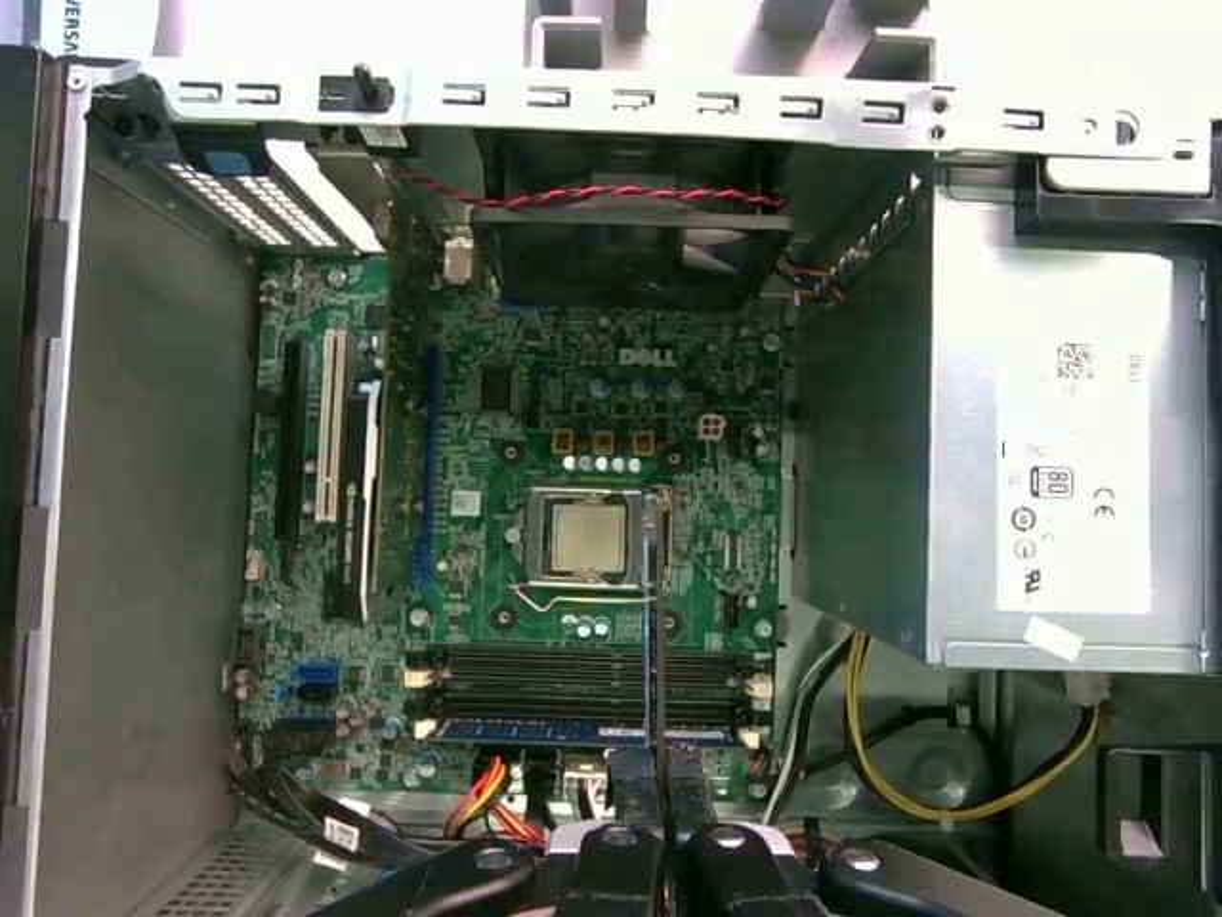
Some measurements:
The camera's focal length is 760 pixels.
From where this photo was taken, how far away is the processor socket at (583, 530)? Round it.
Relative to the camera, the processor socket at (583, 530) sits at a depth of 13 in.

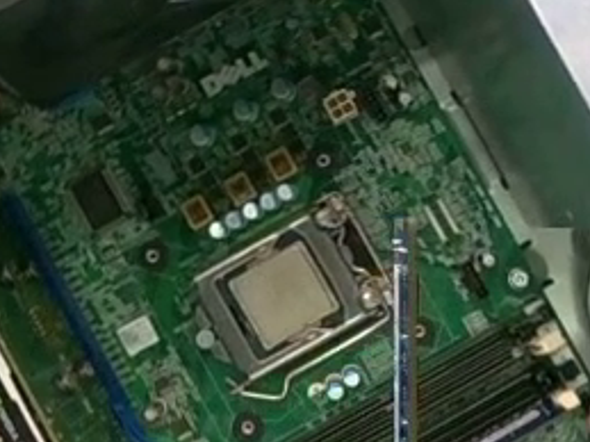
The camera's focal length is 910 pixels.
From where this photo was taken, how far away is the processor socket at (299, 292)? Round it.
Relative to the camera, the processor socket at (299, 292) sits at a depth of 13 in.

